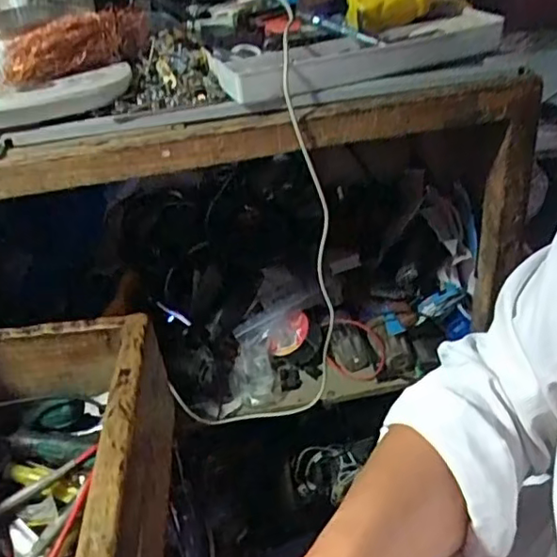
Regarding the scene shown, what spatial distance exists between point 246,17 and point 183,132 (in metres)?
0.164

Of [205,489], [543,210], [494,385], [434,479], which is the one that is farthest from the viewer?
[205,489]

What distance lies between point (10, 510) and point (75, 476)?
0.164 ft

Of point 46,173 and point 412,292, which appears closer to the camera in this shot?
point 46,173

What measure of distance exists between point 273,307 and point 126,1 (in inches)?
16.33

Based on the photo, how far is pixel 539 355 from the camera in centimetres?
34.9

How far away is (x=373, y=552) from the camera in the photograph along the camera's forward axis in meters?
0.277

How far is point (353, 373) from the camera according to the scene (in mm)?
800

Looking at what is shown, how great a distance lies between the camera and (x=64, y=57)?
1.779ft

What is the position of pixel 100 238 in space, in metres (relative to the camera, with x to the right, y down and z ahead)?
(-0.246, -0.055, 0.845)

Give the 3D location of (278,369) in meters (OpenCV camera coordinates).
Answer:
(-0.001, 0.123, 0.827)

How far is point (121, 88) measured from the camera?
0.556m

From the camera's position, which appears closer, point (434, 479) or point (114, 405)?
point (434, 479)

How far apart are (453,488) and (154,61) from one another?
46.0 centimetres

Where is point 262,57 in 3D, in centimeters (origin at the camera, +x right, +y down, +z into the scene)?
(-1.5, -20.1, 55.5)

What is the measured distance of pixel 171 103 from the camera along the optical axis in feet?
1.821

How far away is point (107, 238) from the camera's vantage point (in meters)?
0.848

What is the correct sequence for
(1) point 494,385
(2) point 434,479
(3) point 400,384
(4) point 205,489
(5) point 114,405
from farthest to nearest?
(4) point 205,489
(3) point 400,384
(5) point 114,405
(1) point 494,385
(2) point 434,479

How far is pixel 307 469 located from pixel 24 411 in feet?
1.765

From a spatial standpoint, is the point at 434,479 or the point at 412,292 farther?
the point at 412,292

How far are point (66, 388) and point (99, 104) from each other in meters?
0.248

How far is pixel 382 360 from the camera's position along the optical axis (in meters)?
0.787

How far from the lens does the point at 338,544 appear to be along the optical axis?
0.276m
